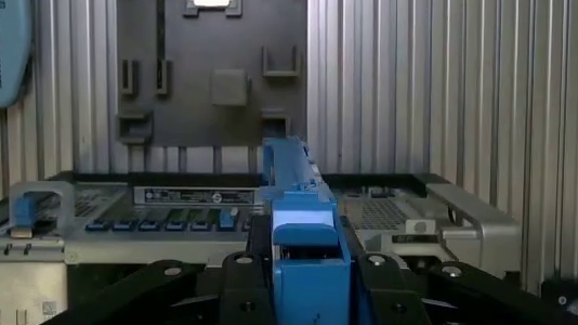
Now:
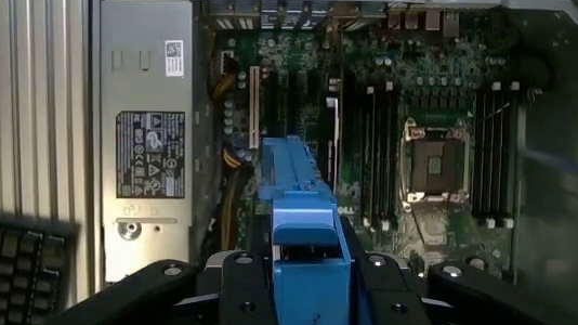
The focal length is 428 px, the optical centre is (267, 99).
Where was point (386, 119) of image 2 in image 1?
hidden
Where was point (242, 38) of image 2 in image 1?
hidden
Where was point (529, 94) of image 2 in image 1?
hidden
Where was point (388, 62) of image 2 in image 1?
hidden
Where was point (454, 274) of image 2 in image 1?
on the gripper
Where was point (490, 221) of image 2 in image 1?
out of view
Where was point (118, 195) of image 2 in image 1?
out of view
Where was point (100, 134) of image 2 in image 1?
out of view
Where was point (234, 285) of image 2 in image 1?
on the gripper
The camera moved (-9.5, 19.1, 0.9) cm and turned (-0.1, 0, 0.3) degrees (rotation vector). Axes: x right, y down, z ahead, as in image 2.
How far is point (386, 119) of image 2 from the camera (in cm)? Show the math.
In image 1: hidden, so can't triangulate
Depth by eye ≈ 45.7 cm
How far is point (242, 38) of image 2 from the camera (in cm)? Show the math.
In image 1: hidden, so can't triangulate
Depth by eye ≈ 45.4 cm
